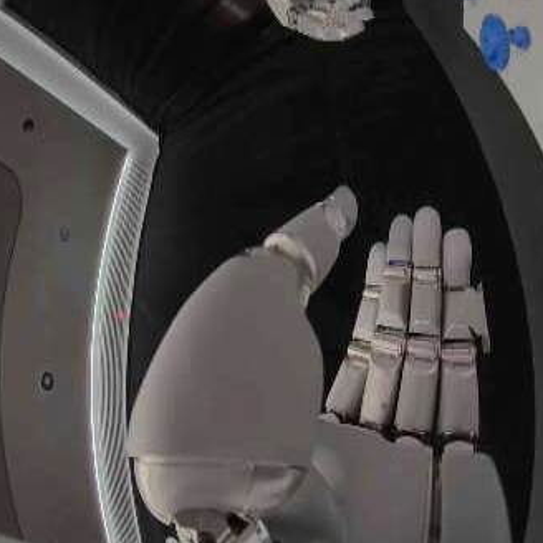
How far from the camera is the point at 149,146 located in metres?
1.60

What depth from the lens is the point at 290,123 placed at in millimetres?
870

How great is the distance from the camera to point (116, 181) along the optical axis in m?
1.40

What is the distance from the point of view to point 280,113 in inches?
36.17
